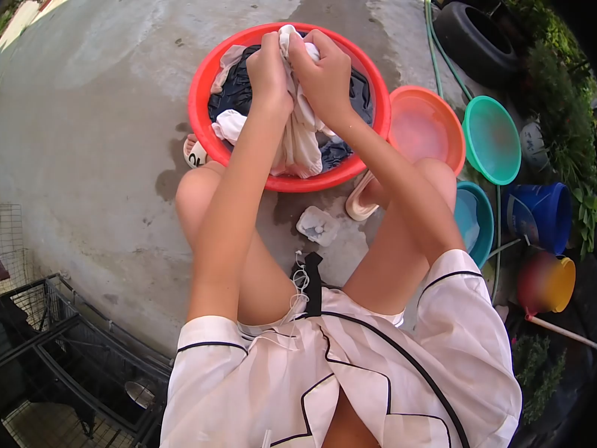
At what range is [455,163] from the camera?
73.9 centimetres

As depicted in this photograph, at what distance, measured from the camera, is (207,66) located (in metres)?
0.539

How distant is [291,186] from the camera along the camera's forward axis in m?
0.564

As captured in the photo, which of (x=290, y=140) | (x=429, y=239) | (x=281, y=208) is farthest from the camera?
(x=281, y=208)

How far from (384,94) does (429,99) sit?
0.266 metres

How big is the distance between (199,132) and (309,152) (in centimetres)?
30.9

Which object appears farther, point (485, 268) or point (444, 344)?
point (485, 268)

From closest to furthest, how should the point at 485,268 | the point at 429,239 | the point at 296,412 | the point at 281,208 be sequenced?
the point at 296,412 < the point at 429,239 < the point at 281,208 < the point at 485,268

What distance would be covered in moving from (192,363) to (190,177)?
23.3 cm

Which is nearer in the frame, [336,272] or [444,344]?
[444,344]

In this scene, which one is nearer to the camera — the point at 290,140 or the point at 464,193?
the point at 290,140

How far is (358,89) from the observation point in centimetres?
59.9

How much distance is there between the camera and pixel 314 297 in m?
0.469

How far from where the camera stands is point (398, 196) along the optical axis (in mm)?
248

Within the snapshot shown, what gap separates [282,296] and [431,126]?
32.04 inches

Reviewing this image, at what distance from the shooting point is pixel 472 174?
0.834 metres

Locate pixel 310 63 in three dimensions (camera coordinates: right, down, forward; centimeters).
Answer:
(1.6, -16.5, 19.5)

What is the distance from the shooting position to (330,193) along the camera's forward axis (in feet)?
2.525

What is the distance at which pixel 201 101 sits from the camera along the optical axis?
1.804 feet

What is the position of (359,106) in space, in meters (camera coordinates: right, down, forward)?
(0.188, -0.350, 0.609)

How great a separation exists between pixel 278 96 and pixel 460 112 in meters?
1.085

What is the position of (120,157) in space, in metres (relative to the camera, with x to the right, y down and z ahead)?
(-0.721, -0.274, 0.702)

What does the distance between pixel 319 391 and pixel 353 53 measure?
82.6cm
